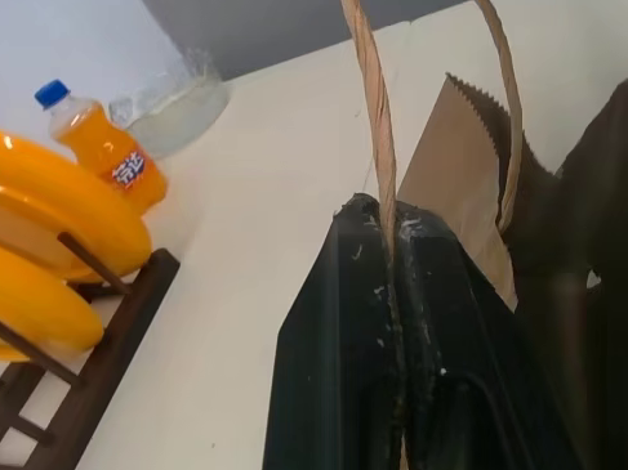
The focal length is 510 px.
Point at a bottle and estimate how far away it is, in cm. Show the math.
Location: (105, 150)
Edge pixels: (41, 87), (160, 200)
Apparent size = sqrt((160 - 41)**2 + (200 - 87)**2) = 164 px
True size ~ 15.2 cm
Depth = focal length * true size / apparent size = 510 * 15.2 / 164 = 47.3 cm
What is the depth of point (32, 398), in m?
0.38
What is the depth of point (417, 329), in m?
0.06
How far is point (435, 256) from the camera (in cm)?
7.1
